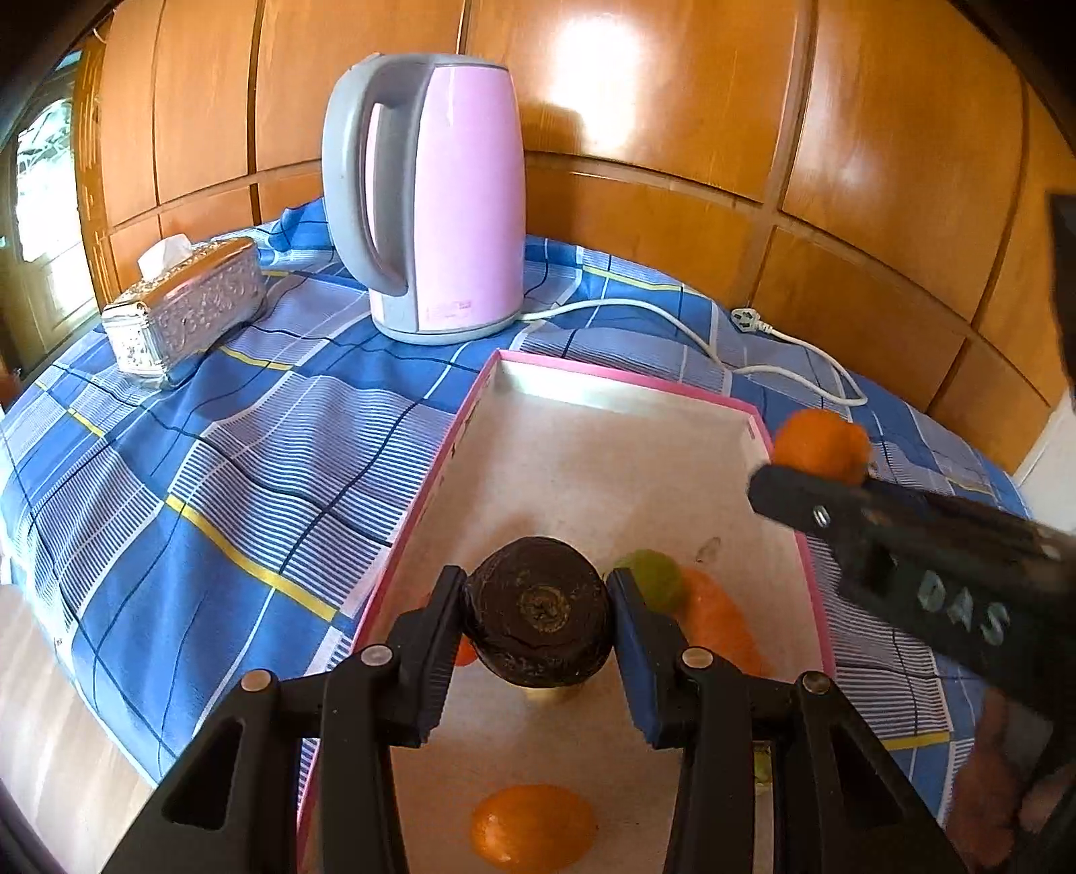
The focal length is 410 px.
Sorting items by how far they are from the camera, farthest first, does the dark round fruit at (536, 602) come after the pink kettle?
yes
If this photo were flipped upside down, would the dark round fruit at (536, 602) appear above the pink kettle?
yes
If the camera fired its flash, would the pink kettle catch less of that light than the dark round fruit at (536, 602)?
yes
